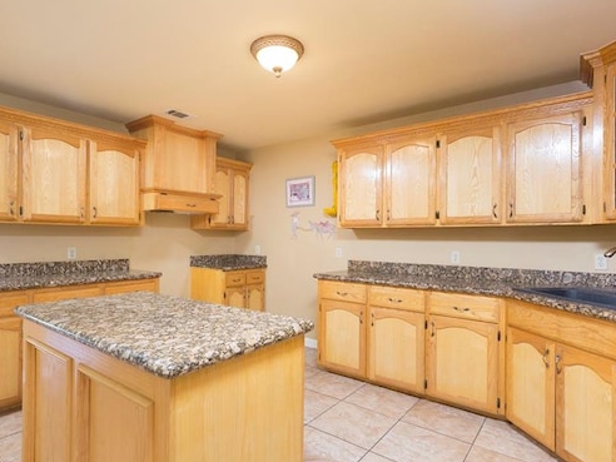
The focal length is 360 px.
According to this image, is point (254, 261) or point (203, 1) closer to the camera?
point (203, 1)

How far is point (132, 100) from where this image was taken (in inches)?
120

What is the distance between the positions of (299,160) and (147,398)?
355 cm

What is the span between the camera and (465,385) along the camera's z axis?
8.59 ft

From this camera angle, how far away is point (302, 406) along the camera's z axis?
1.37 m

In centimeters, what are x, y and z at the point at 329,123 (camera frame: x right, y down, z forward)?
(21, -108, 371)

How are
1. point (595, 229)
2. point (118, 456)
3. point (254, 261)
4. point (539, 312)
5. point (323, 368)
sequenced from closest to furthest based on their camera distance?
point (118, 456), point (539, 312), point (595, 229), point (323, 368), point (254, 261)

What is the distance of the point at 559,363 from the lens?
207 cm

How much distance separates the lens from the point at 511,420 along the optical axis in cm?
240

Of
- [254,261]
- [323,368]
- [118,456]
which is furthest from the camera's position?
[254,261]

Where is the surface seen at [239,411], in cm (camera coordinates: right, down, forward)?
(-22, 57, 112)

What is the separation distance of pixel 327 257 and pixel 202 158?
5.73 ft

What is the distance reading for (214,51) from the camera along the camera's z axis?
2.29 m

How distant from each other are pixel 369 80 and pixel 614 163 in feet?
5.25

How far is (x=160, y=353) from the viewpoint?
97cm

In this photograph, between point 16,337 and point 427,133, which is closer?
point 16,337

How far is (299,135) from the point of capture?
164 inches

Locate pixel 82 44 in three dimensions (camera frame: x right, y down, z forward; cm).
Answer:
(-136, -112, 217)

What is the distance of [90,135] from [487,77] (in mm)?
3221

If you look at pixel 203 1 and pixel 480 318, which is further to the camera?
pixel 480 318

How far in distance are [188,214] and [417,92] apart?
285cm

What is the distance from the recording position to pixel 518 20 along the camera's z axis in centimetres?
202

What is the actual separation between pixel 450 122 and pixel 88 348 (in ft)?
9.40
